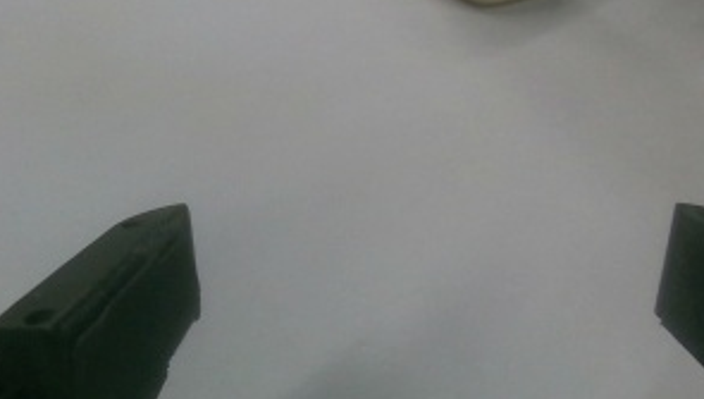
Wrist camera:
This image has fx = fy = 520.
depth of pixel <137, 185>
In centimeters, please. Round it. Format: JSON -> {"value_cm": 19}
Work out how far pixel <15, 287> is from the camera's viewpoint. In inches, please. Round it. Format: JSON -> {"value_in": 6}
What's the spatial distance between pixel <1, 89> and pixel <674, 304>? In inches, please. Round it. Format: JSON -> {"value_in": 10}
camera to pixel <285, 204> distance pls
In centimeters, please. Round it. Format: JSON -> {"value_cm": 19}
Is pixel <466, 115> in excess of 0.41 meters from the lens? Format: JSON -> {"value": false}
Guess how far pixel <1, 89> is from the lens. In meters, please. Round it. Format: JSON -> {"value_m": 0.22}
